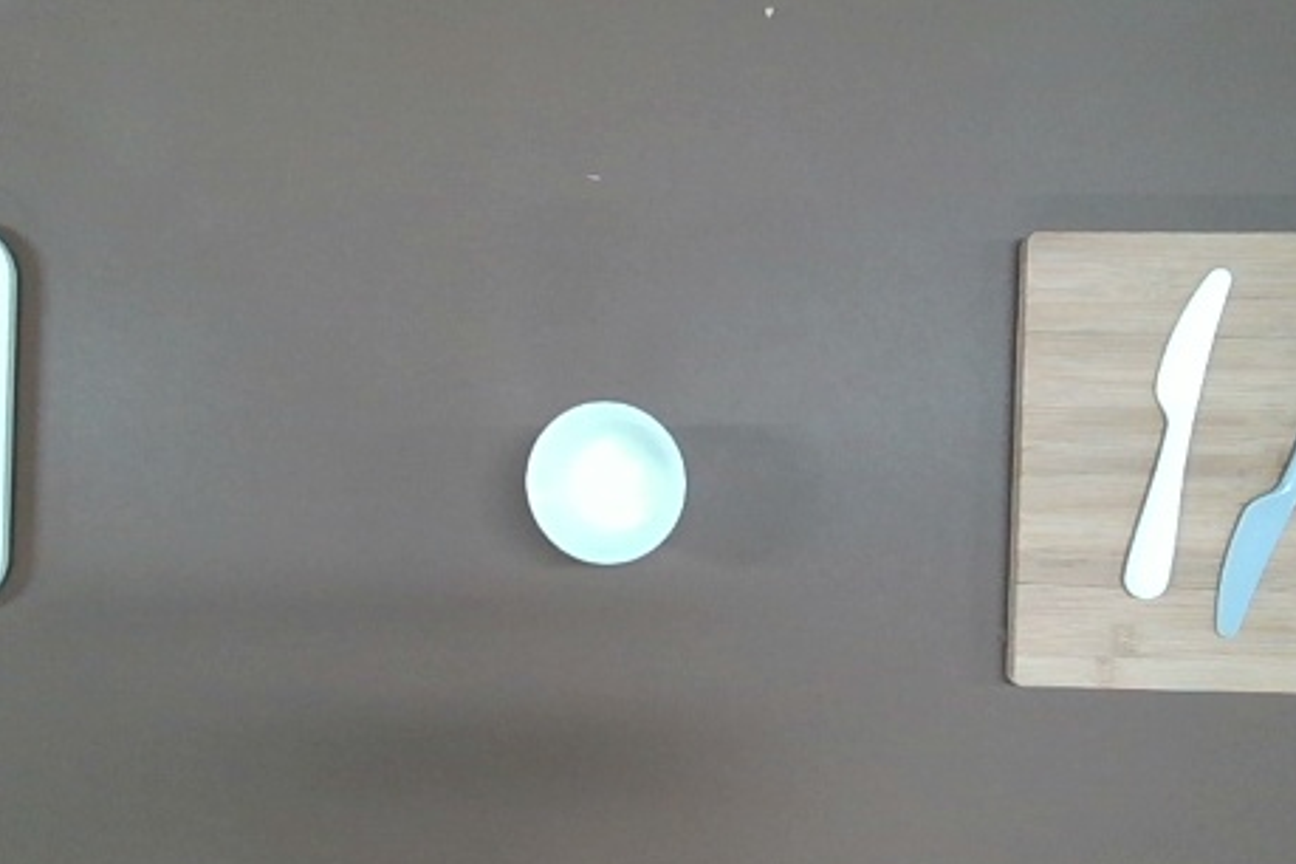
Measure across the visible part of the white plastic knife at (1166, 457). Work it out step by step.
Real size ≈ 16.9 cm
Edges: (1138, 597), (1204, 276)
Size in pixels = √((1204 - 1138)² + (597 - 276)²) = 328 px
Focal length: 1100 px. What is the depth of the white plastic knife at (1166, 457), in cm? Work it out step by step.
Distance = focal length × real size / size in pixels = 1100 × 16.9 / 328 = 56.7 cm
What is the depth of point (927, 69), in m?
0.58
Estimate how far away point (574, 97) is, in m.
0.59
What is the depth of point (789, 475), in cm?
59.4
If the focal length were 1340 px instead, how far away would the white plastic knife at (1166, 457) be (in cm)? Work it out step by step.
Distance = focal length × real size / size in pixels = 1340 × 16.9 / 328 = 69.0 cm
